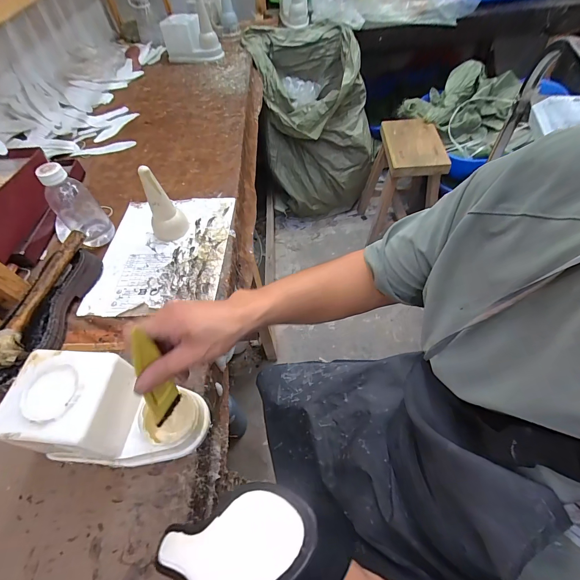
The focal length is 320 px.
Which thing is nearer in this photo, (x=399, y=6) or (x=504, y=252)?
(x=504, y=252)

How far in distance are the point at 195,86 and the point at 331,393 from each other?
40.59 inches

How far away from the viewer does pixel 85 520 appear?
375mm

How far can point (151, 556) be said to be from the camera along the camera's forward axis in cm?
35.1

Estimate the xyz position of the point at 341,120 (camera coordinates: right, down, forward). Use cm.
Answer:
(20.0, -66.7, 126.6)

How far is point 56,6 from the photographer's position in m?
1.088

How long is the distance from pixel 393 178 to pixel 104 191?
901 millimetres

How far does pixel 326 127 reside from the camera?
4.177 feet

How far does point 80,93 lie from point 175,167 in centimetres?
55.7

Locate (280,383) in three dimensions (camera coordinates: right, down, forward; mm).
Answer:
(-20, 192, 661)

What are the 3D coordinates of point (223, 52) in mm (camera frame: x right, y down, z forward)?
(-235, -837, 1136)

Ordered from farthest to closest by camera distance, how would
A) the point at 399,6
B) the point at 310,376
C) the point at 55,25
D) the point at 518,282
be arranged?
1. the point at 399,6
2. the point at 55,25
3. the point at 310,376
4. the point at 518,282

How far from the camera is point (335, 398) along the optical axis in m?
0.581

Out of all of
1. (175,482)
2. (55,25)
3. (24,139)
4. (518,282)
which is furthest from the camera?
(55,25)

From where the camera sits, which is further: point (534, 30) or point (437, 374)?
point (534, 30)

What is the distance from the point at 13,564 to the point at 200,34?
1.322 m

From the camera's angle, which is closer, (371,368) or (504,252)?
(504,252)

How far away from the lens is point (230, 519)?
25.2 centimetres

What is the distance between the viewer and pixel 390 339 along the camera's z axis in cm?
119.9

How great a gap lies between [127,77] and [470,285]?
1.302 meters

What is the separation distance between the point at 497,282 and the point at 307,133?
3.883ft

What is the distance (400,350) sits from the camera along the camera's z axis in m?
1.200

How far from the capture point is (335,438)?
558 millimetres
